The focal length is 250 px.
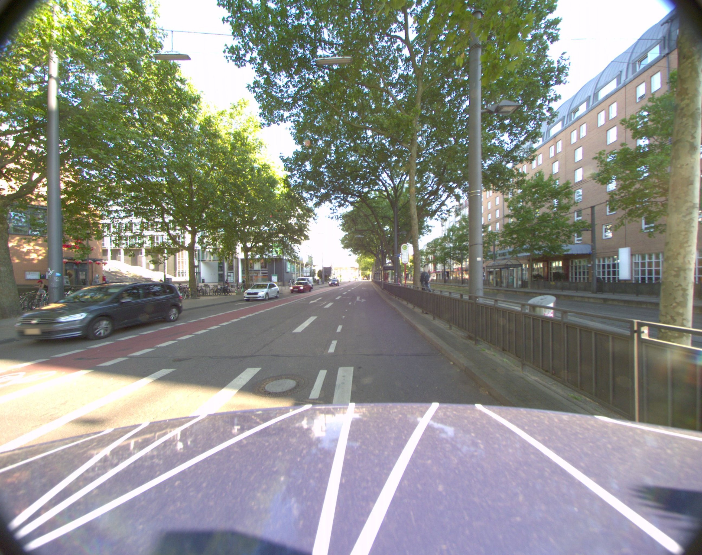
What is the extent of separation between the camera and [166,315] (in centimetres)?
953

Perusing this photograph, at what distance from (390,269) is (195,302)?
720 inches

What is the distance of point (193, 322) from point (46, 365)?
5040 millimetres

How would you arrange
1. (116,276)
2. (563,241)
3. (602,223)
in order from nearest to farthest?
1. (563,241)
2. (602,223)
3. (116,276)

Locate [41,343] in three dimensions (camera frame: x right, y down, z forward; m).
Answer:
(-7.94, 1.62, 6.29)

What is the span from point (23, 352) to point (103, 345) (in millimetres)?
1702

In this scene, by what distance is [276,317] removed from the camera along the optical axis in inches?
442

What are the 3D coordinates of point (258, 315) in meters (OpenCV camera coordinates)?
(-4.48, 1.70, 11.80)

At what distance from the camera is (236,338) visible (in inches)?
291

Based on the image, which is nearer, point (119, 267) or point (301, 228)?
point (301, 228)

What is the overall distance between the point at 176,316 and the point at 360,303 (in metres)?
9.93

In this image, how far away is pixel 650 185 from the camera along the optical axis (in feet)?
39.7

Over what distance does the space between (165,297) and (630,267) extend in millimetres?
41415

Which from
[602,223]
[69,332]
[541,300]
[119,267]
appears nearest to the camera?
[69,332]

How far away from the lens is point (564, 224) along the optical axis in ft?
72.4

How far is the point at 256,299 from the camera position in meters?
19.1

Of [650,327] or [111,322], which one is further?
[650,327]

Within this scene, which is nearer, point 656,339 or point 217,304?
point 656,339

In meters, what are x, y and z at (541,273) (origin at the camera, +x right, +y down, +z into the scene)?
(31.12, -1.03, 40.57)

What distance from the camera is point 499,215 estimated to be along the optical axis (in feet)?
175

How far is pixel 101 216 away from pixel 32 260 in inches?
696

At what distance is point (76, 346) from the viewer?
22.7ft

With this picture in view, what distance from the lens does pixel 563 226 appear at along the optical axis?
2194 cm
